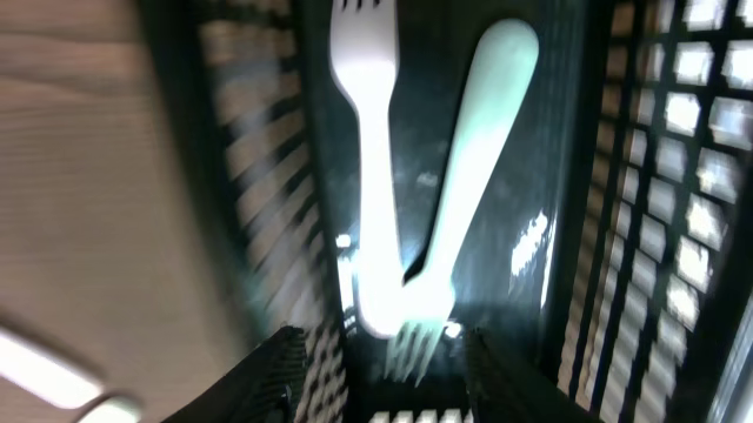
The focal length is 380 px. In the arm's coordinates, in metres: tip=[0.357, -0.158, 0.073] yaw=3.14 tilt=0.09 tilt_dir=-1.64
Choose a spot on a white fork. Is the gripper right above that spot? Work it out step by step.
White fork: pixel (361, 33)
Where the gripper would land: (376, 226)
Offset right in the image ~ -0.006 m
Offset up in the image ~ 0.076 m
Image right, in the arm's axes = (cos(yaw), sin(yaw)) = (cos(3.14), sin(3.14)) = (-1.000, 0.002)
Image up, in the arm's axes = (-sin(yaw), cos(yaw)) = (-0.002, -1.000)
Move = offset right * image right + offset up * image up = -0.006 * (-1.000, 0.002) + 0.076 * (-0.002, -1.000) = (0.006, -0.076) m
Target = tip + move = (0.357, -0.158) + (0.006, -0.076) = (0.363, -0.234) m
Length of the move = sqrt(0.006**2 + (-0.076)**2) = 0.076 m
Lined up (within 0.02 m)? 0.076 >= 0.02, so no
